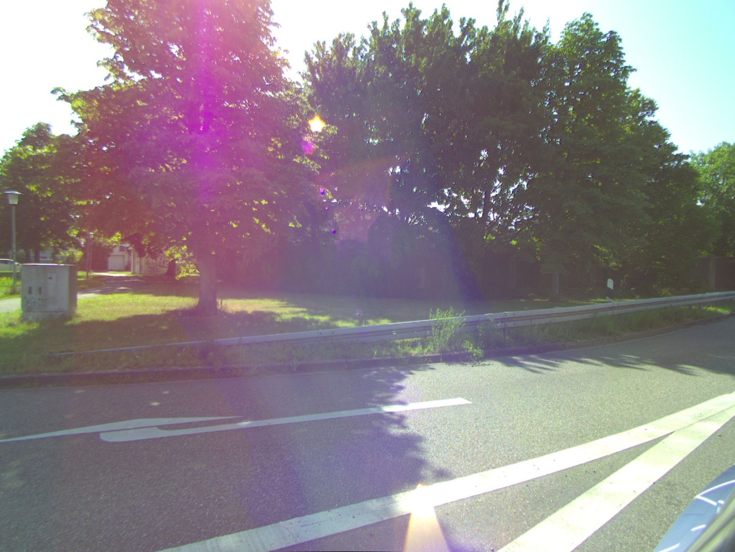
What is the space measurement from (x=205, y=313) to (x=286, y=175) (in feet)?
13.0

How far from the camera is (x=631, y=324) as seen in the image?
39.0 ft

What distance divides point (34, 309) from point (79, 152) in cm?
391

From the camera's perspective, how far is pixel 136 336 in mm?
8300

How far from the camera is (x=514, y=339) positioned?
931 centimetres

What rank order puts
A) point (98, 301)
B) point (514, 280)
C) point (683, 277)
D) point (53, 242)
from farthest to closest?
1. point (53, 242)
2. point (683, 277)
3. point (514, 280)
4. point (98, 301)

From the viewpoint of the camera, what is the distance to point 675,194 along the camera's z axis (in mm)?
26446

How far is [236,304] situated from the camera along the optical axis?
14744 millimetres

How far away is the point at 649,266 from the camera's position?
1000 inches

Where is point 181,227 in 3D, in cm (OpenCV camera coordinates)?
(-465, -115, 1115)

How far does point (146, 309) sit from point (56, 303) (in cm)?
234

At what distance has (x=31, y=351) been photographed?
22.6 ft

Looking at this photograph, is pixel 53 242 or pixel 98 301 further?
pixel 53 242

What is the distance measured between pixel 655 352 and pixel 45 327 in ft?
40.4

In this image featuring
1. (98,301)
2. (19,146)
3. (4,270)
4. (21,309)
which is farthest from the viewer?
(4,270)

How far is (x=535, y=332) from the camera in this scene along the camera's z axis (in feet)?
30.8

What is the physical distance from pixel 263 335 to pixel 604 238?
46.5 ft

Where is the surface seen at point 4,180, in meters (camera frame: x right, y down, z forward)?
(-27.99, -7.06, 33.73)

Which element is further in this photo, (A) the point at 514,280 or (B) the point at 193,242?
(A) the point at 514,280

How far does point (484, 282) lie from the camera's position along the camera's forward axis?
22.8 m

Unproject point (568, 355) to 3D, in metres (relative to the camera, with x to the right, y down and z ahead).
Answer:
(3.75, 1.43, 8.75)

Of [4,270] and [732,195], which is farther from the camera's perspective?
[4,270]

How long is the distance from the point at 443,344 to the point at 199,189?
22.0ft
